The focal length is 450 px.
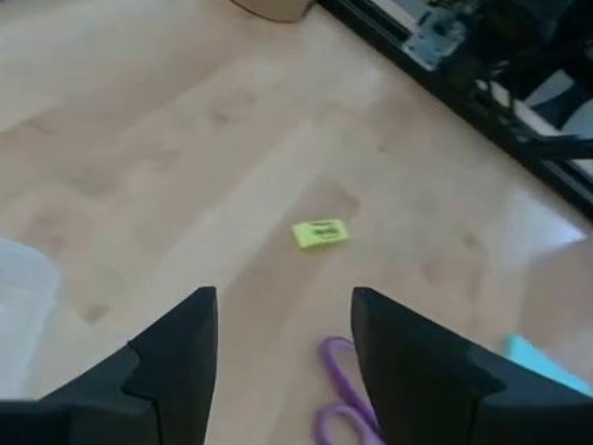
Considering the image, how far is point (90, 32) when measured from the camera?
382 millimetres

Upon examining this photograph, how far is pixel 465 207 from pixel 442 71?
0.214m

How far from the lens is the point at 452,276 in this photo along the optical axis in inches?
17.13

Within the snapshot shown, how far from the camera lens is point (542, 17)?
53.1 cm

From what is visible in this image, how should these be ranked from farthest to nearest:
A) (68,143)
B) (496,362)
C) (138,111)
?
(138,111)
(68,143)
(496,362)

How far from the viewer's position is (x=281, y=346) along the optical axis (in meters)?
0.304

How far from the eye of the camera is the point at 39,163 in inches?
11.40

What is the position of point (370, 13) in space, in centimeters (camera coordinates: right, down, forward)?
(10.0, -28.9, 64.0)

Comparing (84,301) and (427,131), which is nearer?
(84,301)

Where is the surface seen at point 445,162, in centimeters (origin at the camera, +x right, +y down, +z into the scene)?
(17.0, -7.0, 54.4)

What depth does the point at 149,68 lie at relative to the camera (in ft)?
1.287

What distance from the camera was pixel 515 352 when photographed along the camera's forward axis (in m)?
0.403

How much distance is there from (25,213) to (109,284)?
7.0 cm

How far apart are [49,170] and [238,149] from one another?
0.513ft

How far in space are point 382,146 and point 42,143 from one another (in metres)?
0.338

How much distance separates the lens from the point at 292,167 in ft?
1.351

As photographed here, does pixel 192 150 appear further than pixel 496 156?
No

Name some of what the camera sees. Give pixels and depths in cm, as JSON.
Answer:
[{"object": "eraser", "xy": [320, 234], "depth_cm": 37.4}]
